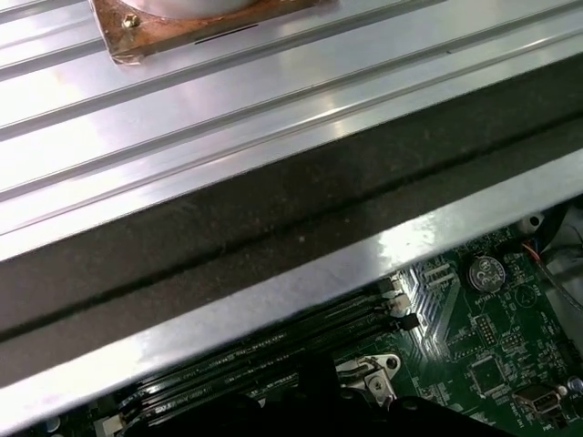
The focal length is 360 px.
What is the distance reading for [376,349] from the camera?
187 mm

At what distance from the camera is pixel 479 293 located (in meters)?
0.194

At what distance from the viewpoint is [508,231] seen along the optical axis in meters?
0.205

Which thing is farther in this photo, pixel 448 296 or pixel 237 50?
pixel 237 50

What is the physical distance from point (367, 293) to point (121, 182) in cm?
15.9

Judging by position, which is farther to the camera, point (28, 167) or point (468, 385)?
point (28, 167)

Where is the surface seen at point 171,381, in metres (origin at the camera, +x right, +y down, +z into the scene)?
(-0.059, 0.078, 0.177)

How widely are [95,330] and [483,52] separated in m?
0.294

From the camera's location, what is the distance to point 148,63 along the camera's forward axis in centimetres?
23.3

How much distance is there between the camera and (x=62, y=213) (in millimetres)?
214

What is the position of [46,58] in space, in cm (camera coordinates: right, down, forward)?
(-15.8, -10.7, 23.1)

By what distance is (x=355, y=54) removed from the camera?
24.5 cm

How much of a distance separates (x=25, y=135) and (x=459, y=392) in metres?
0.292

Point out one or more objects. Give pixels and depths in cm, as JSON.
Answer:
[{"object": "case wall", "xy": [273, 228], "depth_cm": 4.4}]

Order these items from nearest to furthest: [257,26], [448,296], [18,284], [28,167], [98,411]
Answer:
[18,284] → [98,411] → [448,296] → [28,167] → [257,26]

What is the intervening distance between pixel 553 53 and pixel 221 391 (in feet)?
1.013

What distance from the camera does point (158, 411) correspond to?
0.570ft

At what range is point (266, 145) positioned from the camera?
23.0 centimetres
